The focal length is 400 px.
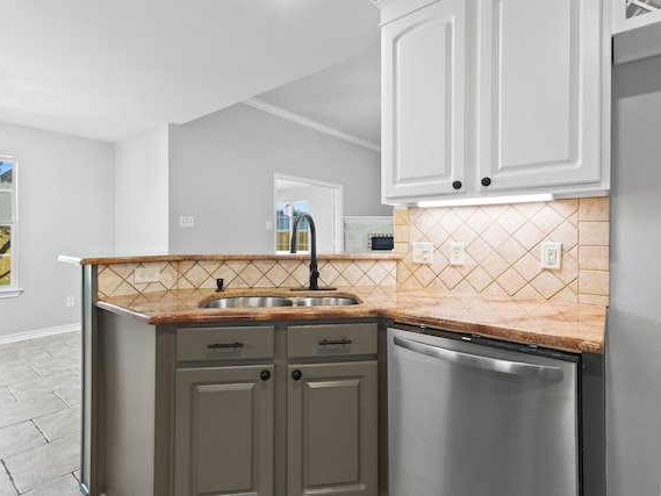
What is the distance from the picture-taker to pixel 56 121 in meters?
4.44

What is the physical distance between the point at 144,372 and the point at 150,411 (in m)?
0.14

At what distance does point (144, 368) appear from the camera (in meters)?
1.50

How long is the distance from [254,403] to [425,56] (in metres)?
1.58

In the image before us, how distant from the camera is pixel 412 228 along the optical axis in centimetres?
217

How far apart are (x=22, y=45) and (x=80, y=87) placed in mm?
731

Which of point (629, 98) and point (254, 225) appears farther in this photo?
point (254, 225)

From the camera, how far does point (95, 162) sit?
5.22m

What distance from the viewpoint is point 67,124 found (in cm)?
458

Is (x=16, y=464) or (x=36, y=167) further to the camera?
(x=36, y=167)

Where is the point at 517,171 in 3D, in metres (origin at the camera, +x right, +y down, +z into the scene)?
(0.71, -0.29, 1.51)

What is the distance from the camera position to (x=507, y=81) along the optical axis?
1.51 m

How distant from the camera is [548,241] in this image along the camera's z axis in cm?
174

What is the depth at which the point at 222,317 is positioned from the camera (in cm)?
146

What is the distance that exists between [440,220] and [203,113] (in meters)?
3.01

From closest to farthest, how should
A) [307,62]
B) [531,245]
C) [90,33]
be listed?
[531,245], [90,33], [307,62]

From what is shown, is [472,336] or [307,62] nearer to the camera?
[472,336]

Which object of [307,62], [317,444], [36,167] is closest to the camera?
[317,444]

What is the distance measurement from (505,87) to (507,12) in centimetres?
28

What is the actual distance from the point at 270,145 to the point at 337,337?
414 centimetres

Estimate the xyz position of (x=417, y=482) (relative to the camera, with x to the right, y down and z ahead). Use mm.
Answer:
(312, 840, 1422)

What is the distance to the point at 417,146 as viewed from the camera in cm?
174

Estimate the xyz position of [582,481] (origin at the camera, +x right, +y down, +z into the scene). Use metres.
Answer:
(0.70, 0.64, 1.10)
